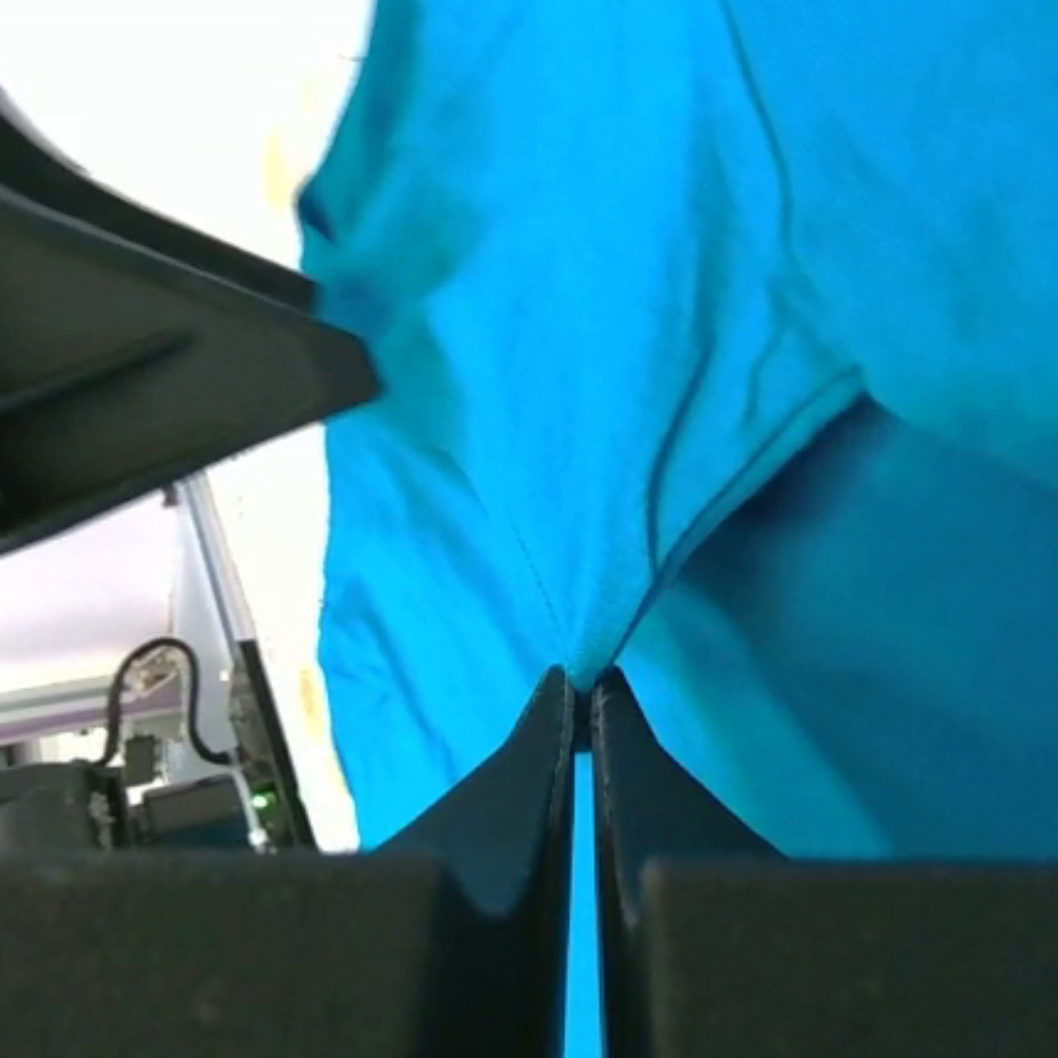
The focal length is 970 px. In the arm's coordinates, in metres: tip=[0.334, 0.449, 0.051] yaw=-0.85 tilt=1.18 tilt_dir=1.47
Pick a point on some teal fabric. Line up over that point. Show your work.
Teal fabric: pixel (876, 341)
Spot straight below the gripper: (708, 666)
Offset right in the image ≈ 0.041 m
Offset up in the image ≈ 0.049 m
Image right, in the arm's axes = (cos(yaw), sin(yaw)) = (cos(-0.85), sin(-0.85)) = (0.660, -0.751)
Image up, in the arm's axes = (-sin(yaw), cos(yaw)) = (0.751, 0.660)
Move = offset right × image right + offset up × image up = 0.041 × (0.660, -0.751) + 0.049 × (0.751, 0.660) = (0.064, 0.002) m
Goal = tip + move = (0.334, 0.449) + (0.064, 0.002) = (0.398, 0.451) m
Length of the move = √(0.064² + 0.002²) = 0.064 m
Lined up already (within 0.02 m)? 0.064 ≥ 0.02, so no
